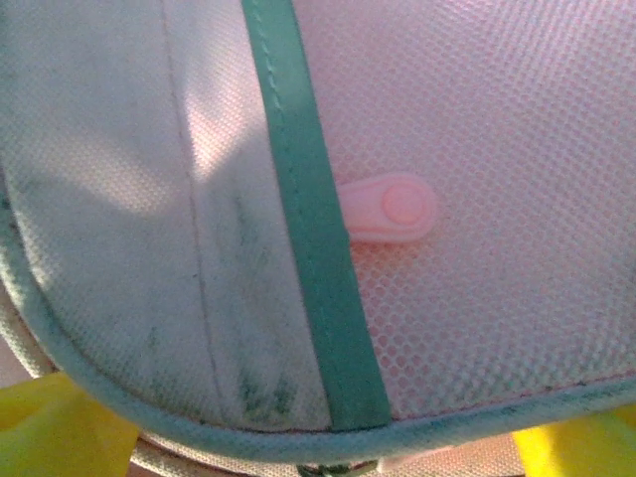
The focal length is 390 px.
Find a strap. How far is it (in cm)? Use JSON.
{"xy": [350, 372], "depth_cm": 7.7}
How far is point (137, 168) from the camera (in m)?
0.093
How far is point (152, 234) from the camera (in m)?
0.090
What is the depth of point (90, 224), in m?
0.089
